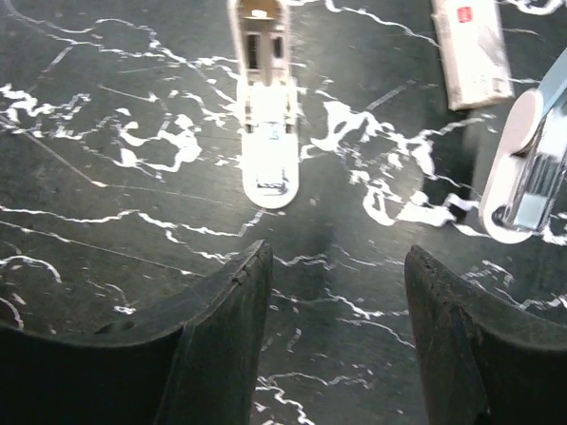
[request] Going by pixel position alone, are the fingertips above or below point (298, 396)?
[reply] Above
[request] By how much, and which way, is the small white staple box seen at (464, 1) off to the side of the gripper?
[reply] 6.5 cm to the right
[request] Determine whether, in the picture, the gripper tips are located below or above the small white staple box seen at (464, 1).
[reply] Below
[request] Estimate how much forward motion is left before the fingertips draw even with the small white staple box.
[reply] Roughly 13.3 cm
